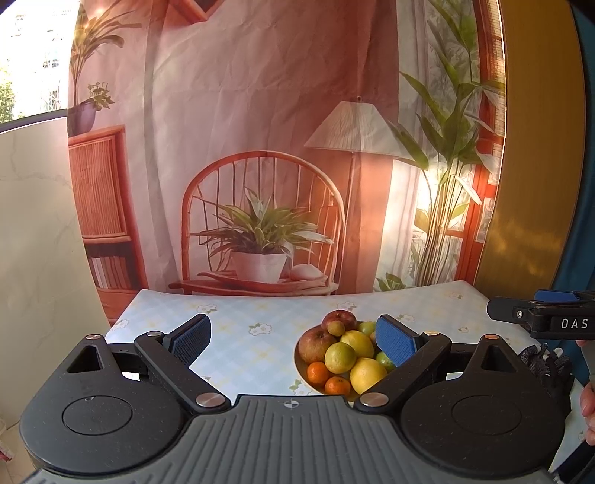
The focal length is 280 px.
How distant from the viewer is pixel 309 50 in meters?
0.50

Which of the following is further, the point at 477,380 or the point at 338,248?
the point at 338,248

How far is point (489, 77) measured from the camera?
0.52 m

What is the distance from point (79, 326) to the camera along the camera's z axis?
2.662ft

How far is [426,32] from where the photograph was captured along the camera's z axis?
18.75 inches

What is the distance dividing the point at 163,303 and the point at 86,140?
461mm

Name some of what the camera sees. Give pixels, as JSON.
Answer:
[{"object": "black glove", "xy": [546, 368]}, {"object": "pale wall", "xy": [37, 242]}]

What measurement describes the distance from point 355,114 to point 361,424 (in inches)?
25.09

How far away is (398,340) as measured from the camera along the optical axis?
0.11 m

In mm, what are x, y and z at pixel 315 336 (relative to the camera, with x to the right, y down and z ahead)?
(37, 133, 421)

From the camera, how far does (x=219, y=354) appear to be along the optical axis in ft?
1.48

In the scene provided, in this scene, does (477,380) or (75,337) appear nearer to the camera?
(477,380)

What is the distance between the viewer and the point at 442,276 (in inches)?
30.58

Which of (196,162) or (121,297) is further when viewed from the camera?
(121,297)

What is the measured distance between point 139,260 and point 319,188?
1.659 ft

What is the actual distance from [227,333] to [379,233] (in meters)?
0.46

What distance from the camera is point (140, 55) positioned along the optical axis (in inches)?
17.90

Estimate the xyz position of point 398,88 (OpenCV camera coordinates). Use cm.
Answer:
(25.4, -38.8, 54.3)
